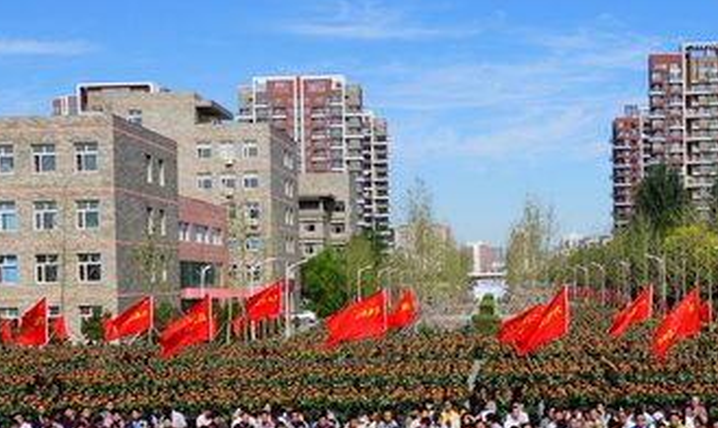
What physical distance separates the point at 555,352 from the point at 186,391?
11852 mm

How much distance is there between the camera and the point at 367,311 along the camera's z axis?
2508 centimetres

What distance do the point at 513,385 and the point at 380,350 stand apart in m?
7.17

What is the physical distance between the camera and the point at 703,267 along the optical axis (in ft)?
192

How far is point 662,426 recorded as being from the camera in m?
14.7

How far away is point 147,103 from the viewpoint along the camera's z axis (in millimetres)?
74567

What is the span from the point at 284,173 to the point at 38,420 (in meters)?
57.8

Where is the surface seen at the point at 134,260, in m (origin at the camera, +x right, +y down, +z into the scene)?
(-10.74, 2.30, 49.27)

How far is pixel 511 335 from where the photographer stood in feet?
81.5

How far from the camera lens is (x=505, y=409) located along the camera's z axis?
21574 mm

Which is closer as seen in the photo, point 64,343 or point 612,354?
point 612,354

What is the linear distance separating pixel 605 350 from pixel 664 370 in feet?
19.3

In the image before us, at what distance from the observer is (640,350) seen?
29.5 metres

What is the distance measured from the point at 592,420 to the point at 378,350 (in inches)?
615

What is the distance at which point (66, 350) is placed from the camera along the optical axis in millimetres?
34482

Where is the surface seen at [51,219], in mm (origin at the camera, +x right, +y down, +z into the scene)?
(-14186, 294, 47893)

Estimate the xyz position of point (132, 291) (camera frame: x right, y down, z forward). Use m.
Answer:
(-10.80, 3.75, 49.02)

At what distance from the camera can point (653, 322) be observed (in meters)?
47.5

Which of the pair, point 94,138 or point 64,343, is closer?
point 64,343

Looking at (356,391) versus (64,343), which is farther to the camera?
(64,343)

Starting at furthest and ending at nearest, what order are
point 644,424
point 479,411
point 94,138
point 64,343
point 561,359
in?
point 94,138, point 64,343, point 561,359, point 479,411, point 644,424

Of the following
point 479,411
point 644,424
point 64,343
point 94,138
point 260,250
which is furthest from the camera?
point 260,250

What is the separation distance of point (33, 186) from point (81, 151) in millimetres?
2780
